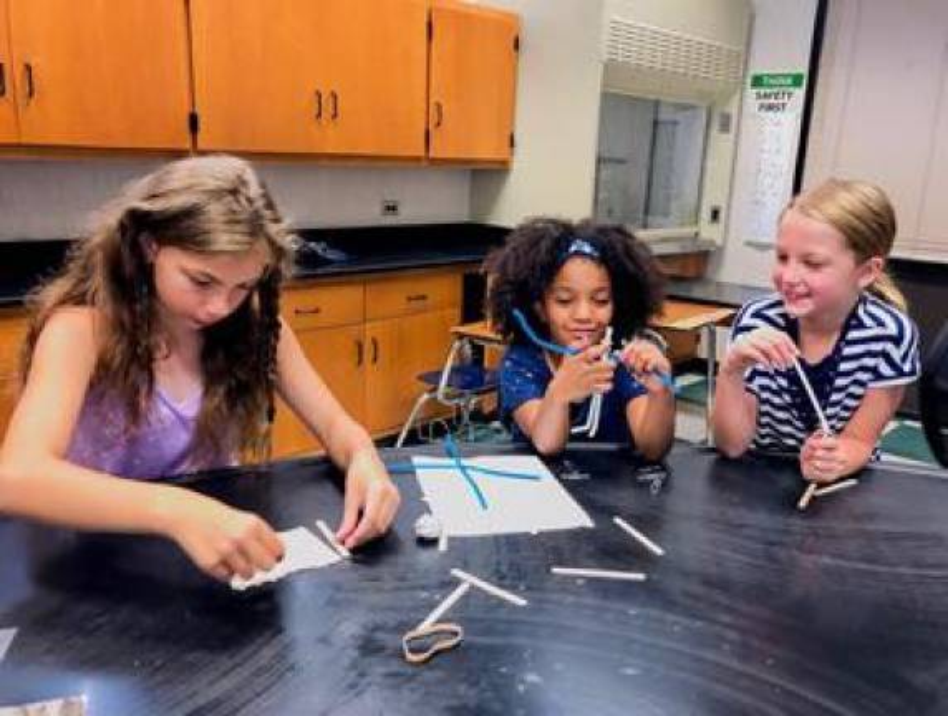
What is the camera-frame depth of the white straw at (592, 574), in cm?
95.4
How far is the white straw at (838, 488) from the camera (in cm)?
125.3
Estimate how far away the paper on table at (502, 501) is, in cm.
114.5
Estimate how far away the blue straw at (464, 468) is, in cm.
126.7
